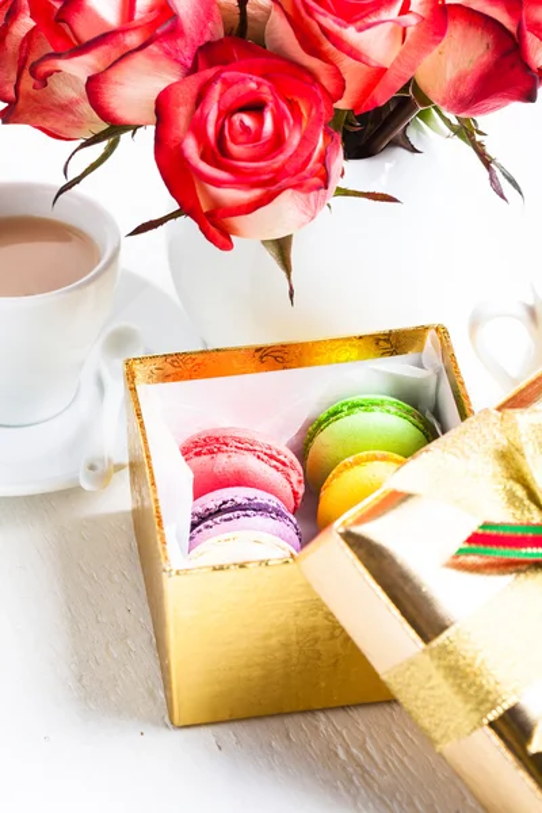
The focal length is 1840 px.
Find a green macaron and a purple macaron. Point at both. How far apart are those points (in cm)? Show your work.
Green macaron: pixel (362, 434), depth ≈ 64.2 cm
Purple macaron: pixel (241, 516), depth ≈ 61.5 cm
Difference across the image ≈ 5.0 cm
Depth difference = 64.2 - 61.5 = 2.7 cm
Straight-line distance = sqrt(difference across the image^2 + depth difference^2) = sqrt(5.0^2 + 2.7^2) = 5.7 cm
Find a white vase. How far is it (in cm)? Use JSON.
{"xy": [361, 256], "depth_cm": 66.9}
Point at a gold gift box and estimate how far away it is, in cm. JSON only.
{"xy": [254, 600], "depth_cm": 58.1}
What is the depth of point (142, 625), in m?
0.651
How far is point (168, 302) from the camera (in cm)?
77.2
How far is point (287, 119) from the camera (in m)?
0.543
